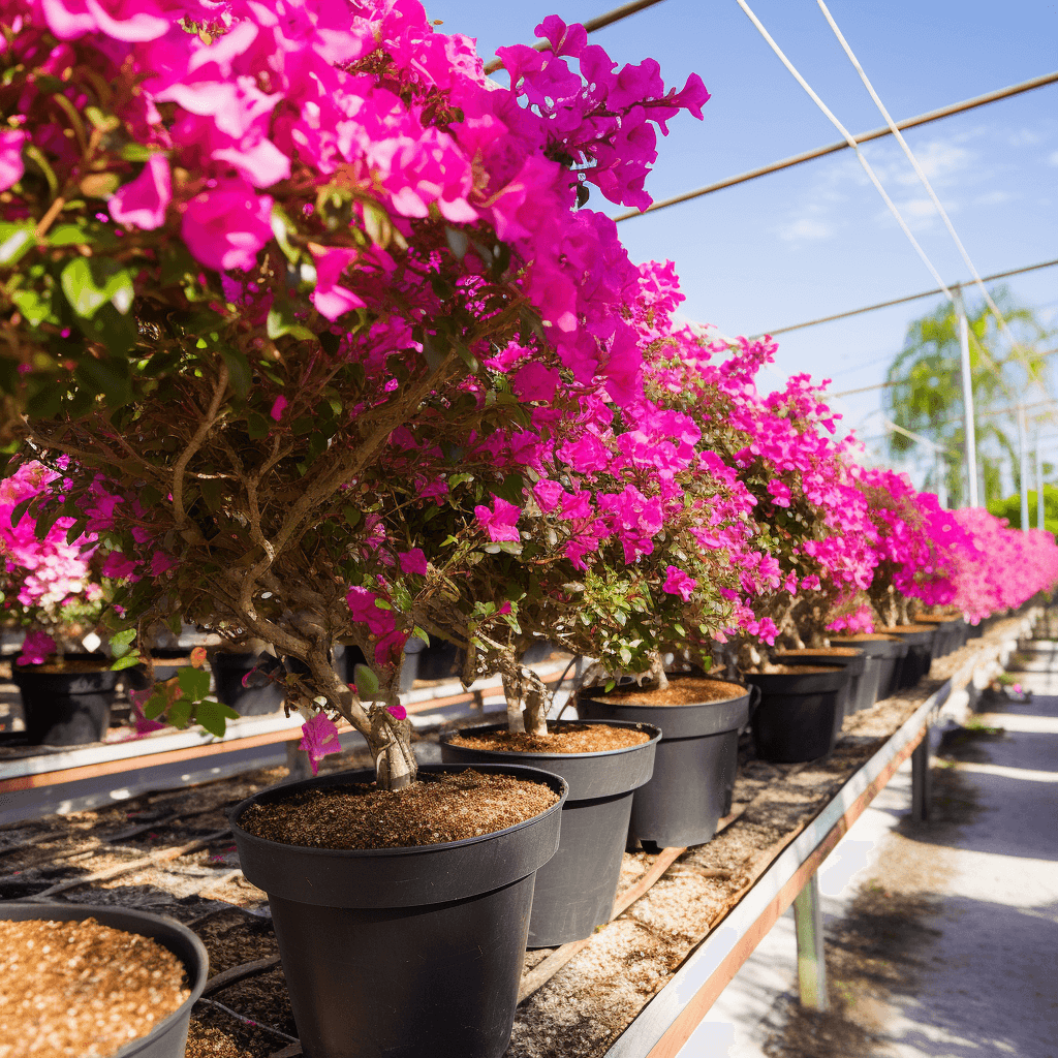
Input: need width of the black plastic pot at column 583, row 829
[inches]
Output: around 10.6 inches
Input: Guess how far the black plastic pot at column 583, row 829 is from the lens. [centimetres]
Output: around 136.5 centimetres
